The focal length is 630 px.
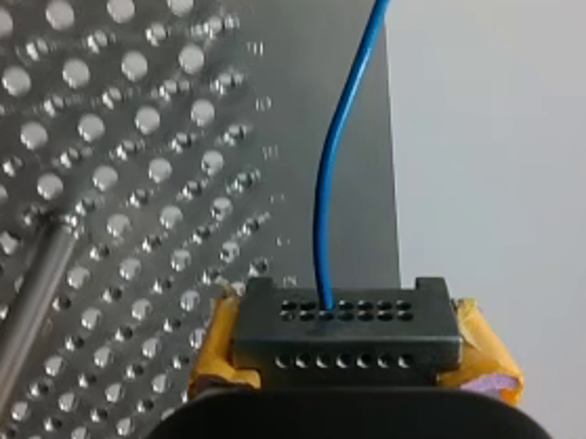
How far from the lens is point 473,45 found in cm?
65.5

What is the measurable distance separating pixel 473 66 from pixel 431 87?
0.06 m

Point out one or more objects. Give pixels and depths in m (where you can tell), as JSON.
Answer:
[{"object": "perforated metal table", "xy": [45, 120], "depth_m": 0.234}, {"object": "thin blue cable", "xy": [318, 225]}]

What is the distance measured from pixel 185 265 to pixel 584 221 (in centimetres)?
90.4

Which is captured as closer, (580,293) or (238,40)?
(238,40)

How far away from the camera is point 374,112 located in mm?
248

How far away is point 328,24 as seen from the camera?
232 mm

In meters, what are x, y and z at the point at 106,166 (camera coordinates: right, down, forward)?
(-0.070, -0.020, 0.243)

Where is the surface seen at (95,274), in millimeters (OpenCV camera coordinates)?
(-79, 22, 260)

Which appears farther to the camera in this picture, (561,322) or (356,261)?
(561,322)

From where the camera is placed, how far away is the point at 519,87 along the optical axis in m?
0.74

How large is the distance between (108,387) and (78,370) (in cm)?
1.5

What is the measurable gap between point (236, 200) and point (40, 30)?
9.0 centimetres

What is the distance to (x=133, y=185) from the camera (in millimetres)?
248

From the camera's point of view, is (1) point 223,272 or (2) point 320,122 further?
(1) point 223,272

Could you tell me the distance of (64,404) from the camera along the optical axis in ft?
0.94

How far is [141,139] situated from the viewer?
0.24 meters

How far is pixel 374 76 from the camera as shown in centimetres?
24.2
